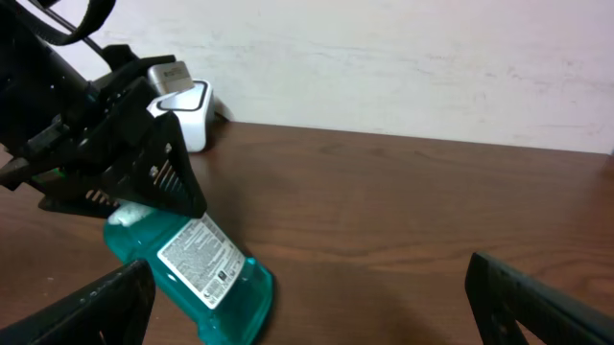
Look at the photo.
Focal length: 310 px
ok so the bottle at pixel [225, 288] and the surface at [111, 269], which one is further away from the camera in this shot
the surface at [111, 269]
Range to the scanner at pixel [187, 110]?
47.5 centimeters
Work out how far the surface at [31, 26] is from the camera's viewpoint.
16.0 centimeters
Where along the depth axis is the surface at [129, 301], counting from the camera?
8.3 centimeters
